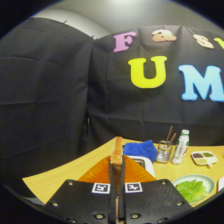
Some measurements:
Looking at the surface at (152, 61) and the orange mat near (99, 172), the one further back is the surface at (152, 61).
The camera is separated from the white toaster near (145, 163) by 20.5cm.
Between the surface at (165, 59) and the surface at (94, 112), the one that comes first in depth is the surface at (165, 59).
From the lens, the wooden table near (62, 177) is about 28.2cm away.
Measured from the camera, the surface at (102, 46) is 92.9cm away.
